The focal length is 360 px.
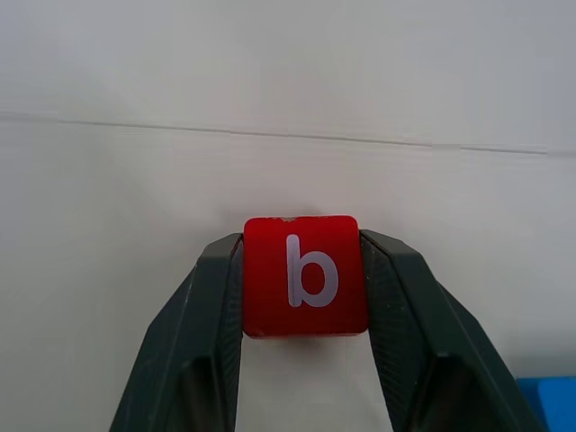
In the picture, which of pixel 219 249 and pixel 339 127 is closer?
pixel 219 249

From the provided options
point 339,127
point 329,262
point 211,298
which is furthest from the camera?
point 339,127

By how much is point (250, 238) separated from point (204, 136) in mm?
48

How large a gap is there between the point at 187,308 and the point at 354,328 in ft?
0.140

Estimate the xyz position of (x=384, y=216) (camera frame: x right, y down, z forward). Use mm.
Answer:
(34, 0, 118)

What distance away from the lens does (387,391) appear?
7.5cm

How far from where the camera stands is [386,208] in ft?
0.390

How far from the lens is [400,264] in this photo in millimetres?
72

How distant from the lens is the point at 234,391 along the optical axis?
0.073m

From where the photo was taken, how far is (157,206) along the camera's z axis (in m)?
0.114

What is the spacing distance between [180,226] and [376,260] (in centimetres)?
6.2

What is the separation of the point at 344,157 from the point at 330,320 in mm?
59

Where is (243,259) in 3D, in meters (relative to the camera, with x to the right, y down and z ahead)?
(-0.010, 0.011, 0.091)

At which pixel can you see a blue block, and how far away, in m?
(549, 400), 0.087 m

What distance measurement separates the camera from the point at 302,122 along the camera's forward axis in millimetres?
126

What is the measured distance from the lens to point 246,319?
87 mm

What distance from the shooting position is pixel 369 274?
86 millimetres

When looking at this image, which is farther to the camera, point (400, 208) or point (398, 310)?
point (400, 208)
